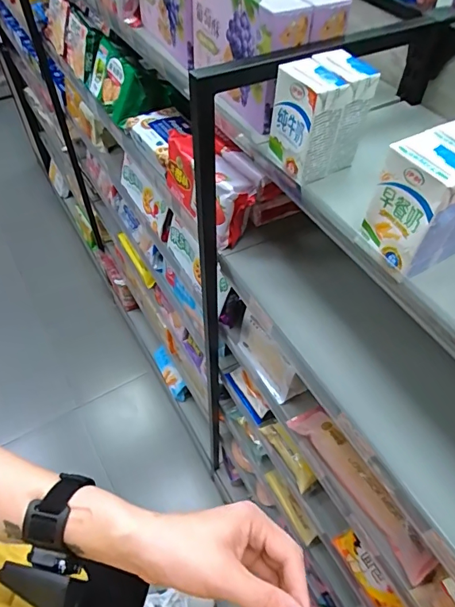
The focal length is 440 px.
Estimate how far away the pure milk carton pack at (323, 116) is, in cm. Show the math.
Endpoints: (322, 52), (322, 178)
Actual size ≈ 13.9 cm
Size in the image = 178 - 52 = 126 px
Depth = focal length * actual size / size in the image = 440 * 13.9 / 126 = 48.5 cm
